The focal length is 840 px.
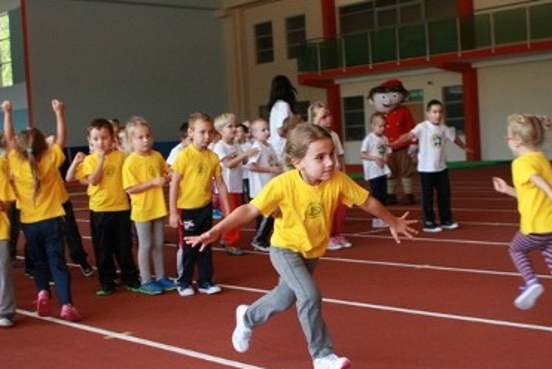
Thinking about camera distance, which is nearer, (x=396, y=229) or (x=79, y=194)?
(x=396, y=229)

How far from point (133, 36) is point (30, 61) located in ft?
15.0

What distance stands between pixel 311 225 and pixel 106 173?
3.77m

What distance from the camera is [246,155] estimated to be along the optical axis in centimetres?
949

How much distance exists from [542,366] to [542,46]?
2162 centimetres

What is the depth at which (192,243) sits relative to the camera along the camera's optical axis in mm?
4830

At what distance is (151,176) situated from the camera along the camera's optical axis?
318 inches

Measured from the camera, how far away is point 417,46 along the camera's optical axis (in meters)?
28.1

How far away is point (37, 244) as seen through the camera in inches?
287

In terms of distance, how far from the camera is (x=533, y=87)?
87.7 feet

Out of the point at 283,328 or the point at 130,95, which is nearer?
the point at 283,328

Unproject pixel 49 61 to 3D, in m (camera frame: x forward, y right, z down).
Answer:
(31.15, -8.34, -4.53)

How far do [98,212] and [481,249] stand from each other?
4.32 m

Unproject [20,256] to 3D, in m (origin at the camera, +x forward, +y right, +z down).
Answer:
(11.44, -3.47, 0.98)

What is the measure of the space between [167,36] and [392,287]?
28.4 meters

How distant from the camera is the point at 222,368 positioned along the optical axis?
5.27 m

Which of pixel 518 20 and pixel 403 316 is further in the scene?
pixel 518 20

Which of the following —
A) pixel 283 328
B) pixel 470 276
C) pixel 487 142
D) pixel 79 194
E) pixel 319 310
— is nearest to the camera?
pixel 319 310

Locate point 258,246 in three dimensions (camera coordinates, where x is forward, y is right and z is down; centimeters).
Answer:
(1085, -23, 80)

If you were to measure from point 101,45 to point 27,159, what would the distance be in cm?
2618

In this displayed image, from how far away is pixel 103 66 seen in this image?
32592 millimetres

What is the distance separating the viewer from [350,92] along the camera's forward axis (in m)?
32.0

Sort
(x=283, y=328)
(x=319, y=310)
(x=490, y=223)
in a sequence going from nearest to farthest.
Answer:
(x=319, y=310), (x=283, y=328), (x=490, y=223)
